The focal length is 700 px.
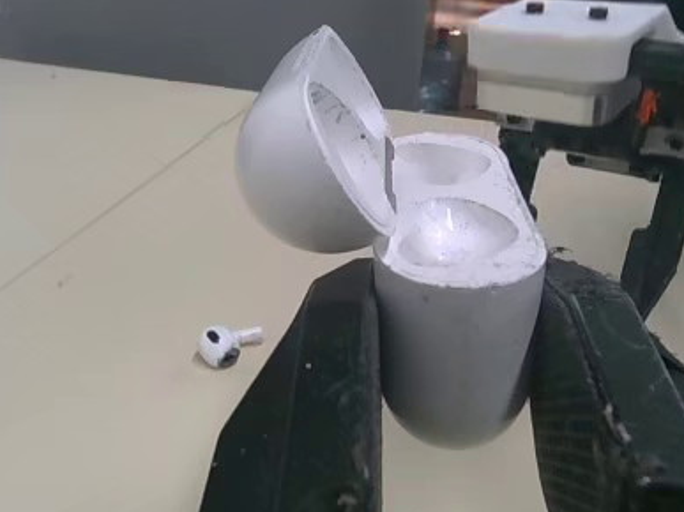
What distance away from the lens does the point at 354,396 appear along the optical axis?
6.6 cm

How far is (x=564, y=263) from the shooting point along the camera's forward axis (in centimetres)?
8.3

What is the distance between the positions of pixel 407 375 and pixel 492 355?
0.010 m

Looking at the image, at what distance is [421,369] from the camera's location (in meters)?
0.080

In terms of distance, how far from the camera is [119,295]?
327 millimetres

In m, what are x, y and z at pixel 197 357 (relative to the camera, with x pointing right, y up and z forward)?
(-0.057, -0.040, 0.287)

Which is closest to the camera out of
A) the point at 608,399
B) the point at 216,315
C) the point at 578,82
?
the point at 608,399

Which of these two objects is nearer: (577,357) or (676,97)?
(577,357)

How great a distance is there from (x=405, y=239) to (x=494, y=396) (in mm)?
21

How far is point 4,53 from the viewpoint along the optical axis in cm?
83.6

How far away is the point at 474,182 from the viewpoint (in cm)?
9.5

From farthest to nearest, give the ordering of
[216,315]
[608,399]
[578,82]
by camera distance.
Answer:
[216,315], [578,82], [608,399]

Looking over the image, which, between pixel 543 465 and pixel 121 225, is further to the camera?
pixel 121 225

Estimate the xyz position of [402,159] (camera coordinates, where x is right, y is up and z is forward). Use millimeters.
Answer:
(9, 14, 103)

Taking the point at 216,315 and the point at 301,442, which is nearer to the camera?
the point at 301,442

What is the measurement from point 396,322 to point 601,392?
2.4 cm

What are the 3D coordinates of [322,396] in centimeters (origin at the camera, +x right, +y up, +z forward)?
(-0.2, -1.3, 6.6)

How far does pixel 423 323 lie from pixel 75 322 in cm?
26.0

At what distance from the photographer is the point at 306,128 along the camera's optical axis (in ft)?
0.258

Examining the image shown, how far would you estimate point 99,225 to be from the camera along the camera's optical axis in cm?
38.9

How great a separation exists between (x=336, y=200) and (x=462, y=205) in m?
0.017

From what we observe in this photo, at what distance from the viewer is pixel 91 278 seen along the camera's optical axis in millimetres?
338

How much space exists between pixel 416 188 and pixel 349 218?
0.050 feet
